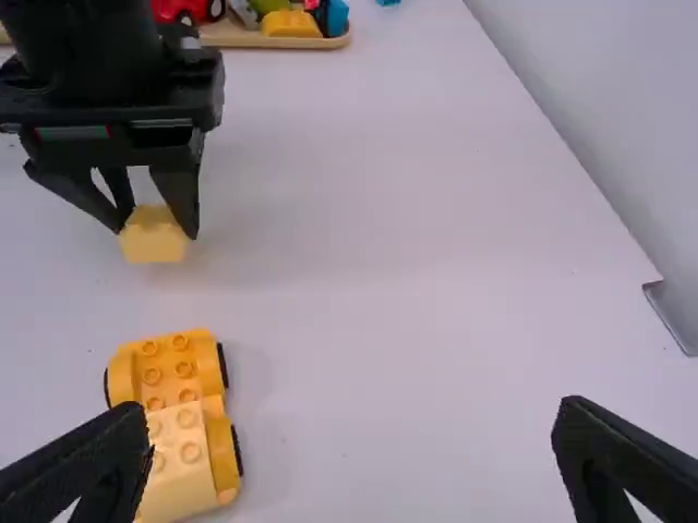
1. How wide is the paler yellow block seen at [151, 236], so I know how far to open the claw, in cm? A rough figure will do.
approx. 4 centimeters
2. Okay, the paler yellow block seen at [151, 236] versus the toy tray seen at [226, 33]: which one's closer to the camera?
the paler yellow block
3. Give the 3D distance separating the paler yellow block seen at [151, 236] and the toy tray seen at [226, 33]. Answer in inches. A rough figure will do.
approx. 11 inches
